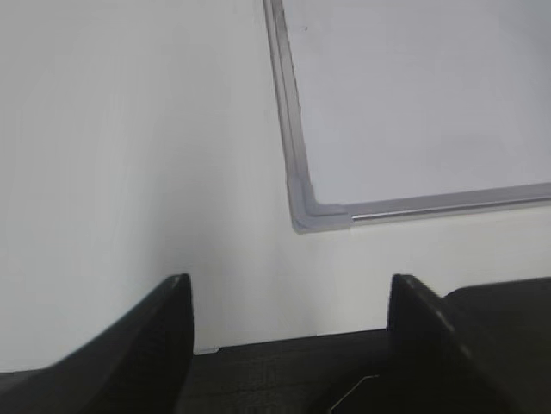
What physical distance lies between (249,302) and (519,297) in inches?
8.24

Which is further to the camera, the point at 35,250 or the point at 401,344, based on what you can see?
the point at 35,250

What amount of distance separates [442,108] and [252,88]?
176mm

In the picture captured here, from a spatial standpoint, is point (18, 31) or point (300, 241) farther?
point (18, 31)

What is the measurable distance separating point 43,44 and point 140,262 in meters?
0.251

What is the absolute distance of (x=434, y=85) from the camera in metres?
0.397

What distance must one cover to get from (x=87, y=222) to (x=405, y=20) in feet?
1.163

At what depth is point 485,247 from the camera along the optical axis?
34.6 centimetres

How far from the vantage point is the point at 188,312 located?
0.378 ft

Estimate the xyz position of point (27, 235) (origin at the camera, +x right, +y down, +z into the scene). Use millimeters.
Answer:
(-206, 35, 356)

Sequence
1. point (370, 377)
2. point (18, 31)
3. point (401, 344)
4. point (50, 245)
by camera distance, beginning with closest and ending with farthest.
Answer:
point (401, 344), point (370, 377), point (50, 245), point (18, 31)

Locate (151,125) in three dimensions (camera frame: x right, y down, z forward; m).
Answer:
(-0.115, -0.062, 0.391)

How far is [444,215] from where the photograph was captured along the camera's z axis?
0.355 metres

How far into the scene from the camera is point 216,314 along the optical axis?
1.084 ft

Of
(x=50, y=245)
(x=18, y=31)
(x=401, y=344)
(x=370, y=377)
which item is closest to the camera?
(x=401, y=344)

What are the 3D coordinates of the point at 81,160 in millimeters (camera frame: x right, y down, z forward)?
(-173, -28, 380)

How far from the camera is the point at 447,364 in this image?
83 mm

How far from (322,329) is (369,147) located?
0.160m

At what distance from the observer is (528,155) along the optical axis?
36.9 cm

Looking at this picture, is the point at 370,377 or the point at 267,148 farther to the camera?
the point at 267,148

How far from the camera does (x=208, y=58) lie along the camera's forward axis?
0.417 meters

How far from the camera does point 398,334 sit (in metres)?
0.110

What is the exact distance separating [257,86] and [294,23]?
79 millimetres
